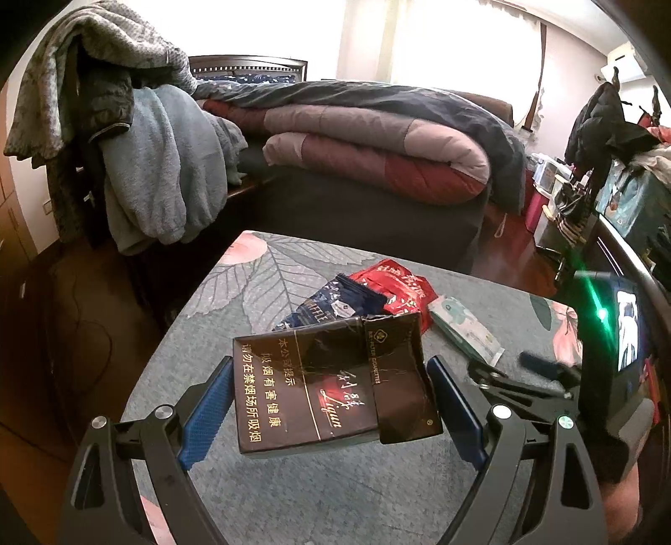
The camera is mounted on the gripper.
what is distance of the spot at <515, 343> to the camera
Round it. Close to 0.24 m.
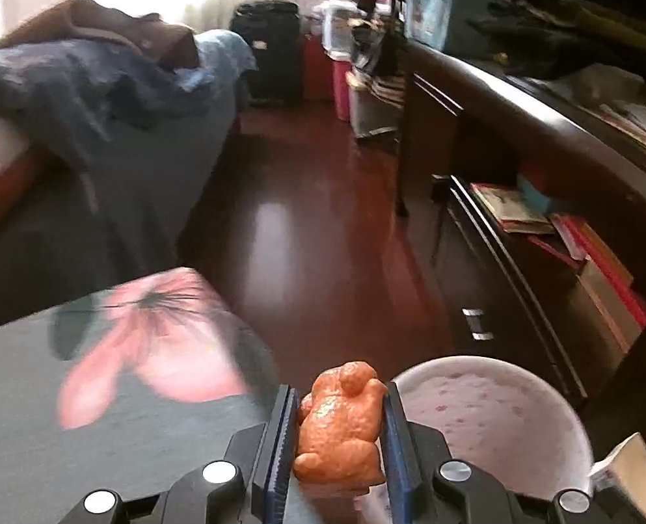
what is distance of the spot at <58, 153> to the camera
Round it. Close to 0.41 m.
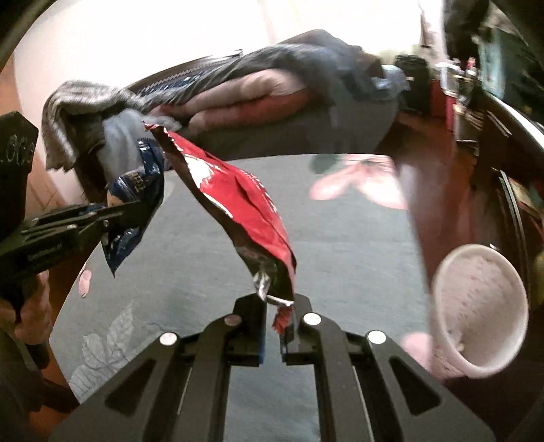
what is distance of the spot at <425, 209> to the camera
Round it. Close to 0.89 m.
